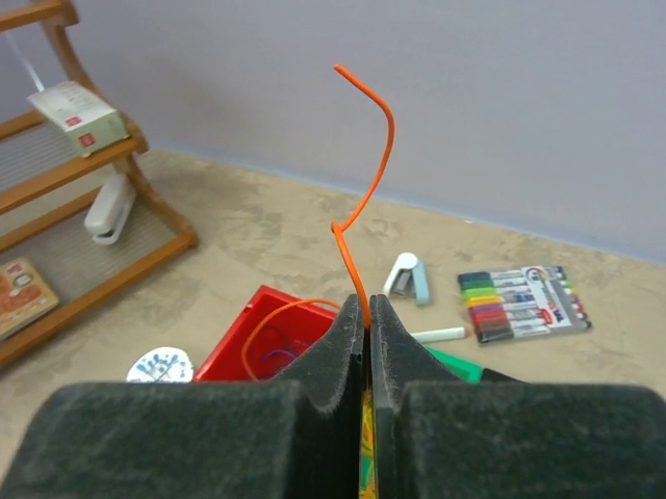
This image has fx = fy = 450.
Is it the surface at <465, 28> or the surface at <374, 311> that's farther from the camera? Answer: surface at <465, 28>
Is it the surface at <493, 290> or the surface at <141, 56> that's farther from the camera? Answer: surface at <141, 56>
What depth would a depth sensor at the camera report for the surface at <524, 324>, in centimeters? No need to be exact. Just the number. Answer: 51
Tell me the distance between the surface at <561, 374> and the surface at <465, 28>. Measure in centimeters. No need to be exact. Just the number. Answer: 39
I need the actual distance from the surface at <524, 324> to the surface at <374, 311>, not the on-screen one. Measure in centimeters. No need to be exact. Just the number. Answer: 45
how far away is the surface at <51, 31> from the camera in this shot
Measure in centimeters. No need to be exact. Just the number. Answer: 50
